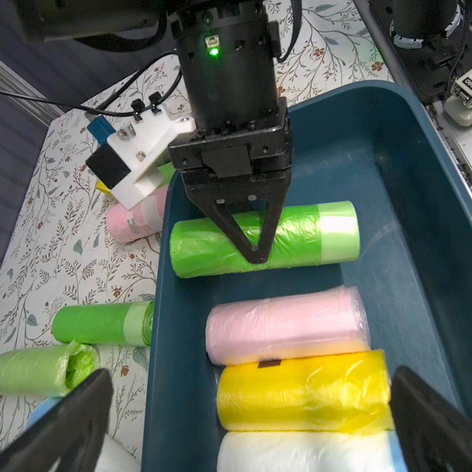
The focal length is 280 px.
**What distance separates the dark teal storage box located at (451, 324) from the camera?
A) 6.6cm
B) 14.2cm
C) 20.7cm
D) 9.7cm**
C

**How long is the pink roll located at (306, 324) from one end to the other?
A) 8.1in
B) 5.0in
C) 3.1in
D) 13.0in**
B

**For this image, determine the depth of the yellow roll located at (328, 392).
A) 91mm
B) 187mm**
B

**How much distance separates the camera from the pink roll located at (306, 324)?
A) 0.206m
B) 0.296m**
A

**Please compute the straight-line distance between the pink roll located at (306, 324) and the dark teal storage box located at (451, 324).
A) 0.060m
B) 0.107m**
B

